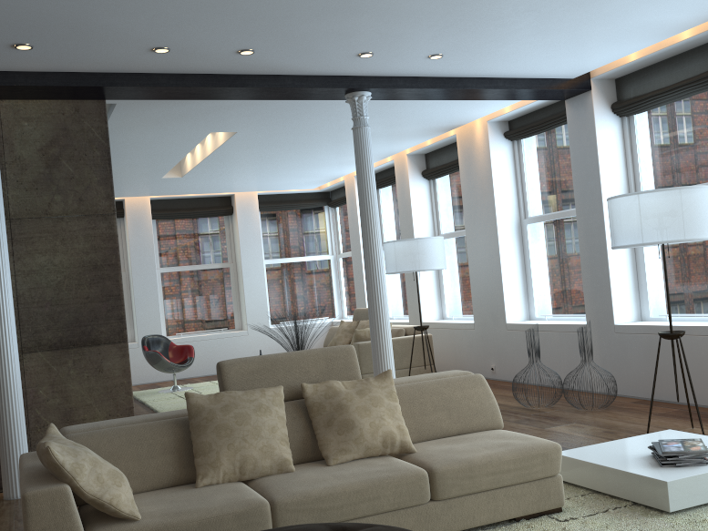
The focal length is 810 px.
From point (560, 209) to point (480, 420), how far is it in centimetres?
474

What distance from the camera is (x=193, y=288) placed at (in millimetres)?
13633

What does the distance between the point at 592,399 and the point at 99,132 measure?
4619 millimetres

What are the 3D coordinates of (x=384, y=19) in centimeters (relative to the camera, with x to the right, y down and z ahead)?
(20, -162, 535)

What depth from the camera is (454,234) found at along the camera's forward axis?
1081cm

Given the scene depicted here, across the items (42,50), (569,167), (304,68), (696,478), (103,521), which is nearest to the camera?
(103,521)

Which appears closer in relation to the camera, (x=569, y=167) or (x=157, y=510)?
(x=157, y=510)

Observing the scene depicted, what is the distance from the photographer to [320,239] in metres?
14.6

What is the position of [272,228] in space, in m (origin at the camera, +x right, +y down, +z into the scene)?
(-1.43, -0.66, 14.28)

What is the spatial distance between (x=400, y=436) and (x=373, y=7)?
2.68 metres

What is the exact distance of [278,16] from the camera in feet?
16.7

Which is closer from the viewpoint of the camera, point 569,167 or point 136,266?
point 569,167

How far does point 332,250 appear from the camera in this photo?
14.7 meters

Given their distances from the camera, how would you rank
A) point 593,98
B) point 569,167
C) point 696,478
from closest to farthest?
1. point 696,478
2. point 593,98
3. point 569,167

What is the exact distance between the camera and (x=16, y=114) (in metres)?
6.06

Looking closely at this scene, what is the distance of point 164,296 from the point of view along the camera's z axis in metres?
13.4

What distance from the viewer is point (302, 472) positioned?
390 centimetres

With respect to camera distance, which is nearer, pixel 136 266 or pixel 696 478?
pixel 696 478

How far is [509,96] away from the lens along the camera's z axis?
7.59m

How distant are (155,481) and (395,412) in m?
1.27

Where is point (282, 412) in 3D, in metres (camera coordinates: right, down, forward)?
(-0.36, 0.75, 4.10)

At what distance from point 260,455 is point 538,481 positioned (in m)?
1.40

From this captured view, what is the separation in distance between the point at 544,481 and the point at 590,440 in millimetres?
1908
